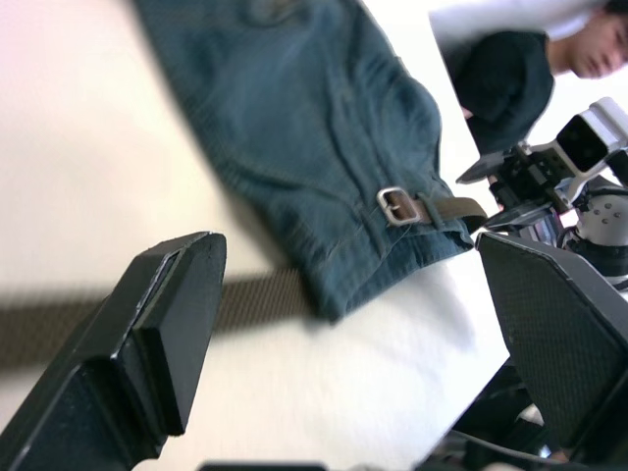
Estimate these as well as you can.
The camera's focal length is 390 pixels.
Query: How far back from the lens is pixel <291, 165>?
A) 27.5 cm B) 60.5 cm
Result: A
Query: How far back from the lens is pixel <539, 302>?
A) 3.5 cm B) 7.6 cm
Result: B
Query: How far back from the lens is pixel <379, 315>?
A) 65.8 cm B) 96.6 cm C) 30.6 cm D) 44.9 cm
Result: C
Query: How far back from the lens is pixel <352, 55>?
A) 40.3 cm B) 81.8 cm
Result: A
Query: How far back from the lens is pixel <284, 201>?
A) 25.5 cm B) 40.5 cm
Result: A
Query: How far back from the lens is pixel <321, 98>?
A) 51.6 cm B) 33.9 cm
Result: B
